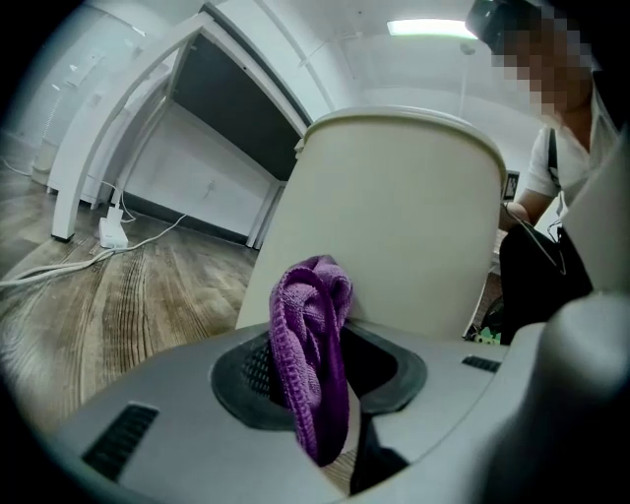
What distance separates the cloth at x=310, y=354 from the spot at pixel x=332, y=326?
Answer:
2.2 centimeters
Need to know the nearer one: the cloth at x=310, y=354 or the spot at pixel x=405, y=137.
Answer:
The cloth at x=310, y=354
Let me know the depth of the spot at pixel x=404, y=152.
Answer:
10.9 centimeters
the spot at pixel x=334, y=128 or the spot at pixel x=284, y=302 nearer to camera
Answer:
The spot at pixel x=284, y=302
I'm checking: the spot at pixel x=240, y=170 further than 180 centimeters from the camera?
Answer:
No
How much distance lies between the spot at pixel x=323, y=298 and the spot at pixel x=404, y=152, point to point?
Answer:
14.0 centimeters
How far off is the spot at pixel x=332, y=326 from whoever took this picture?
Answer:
8.9 centimeters
